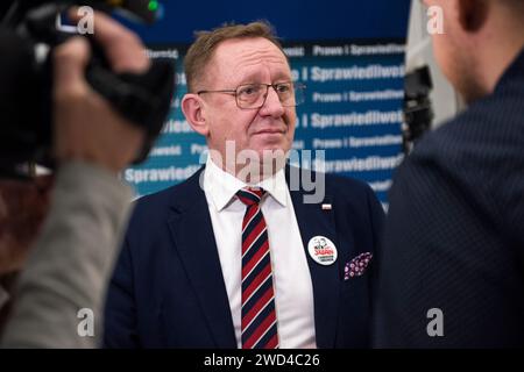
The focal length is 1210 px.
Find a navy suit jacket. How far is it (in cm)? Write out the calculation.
Pixel: (192, 273)
Edge pixels: (108, 290), (376, 252)
Size in pixels = √((376 - 108)² + (290 - 252)²) = 271 px
Real size ≈ 51.6 cm
Depth = focal length × real size / size in pixels = 1210 × 51.6 / 271 = 230.4 cm
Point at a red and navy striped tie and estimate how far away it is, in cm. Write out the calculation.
Pixel: (256, 277)
Edge pixels: (252, 188), (261, 348)
Size in pixels = √((261 - 252)² + (348 - 188)²) = 160 px
Real size ≈ 30.2 cm
Depth = focal length × real size / size in pixels = 1210 × 30.2 / 160 = 228.4 cm
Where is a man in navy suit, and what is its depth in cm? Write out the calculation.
Pixel: (217, 220)
Edge pixels: (242, 345), (254, 22)
Size in pixels = √((254 - 242)² + (345 - 22)²) = 323 px
Real size ≈ 63.1 cm
Depth = focal length × real size / size in pixels = 1210 × 63.1 / 323 = 236.4 cm
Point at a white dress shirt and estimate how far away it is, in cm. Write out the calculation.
Pixel: (278, 245)
Edge pixels: (209, 157), (306, 345)
Size in pixels = √((306 - 209)² + (345 - 157)²) = 212 px
Real size ≈ 41.3 cm
Depth = focal length × real size / size in pixels = 1210 × 41.3 / 212 = 235.7 cm
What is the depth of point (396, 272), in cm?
159.8
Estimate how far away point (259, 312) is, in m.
2.255
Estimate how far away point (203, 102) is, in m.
2.619
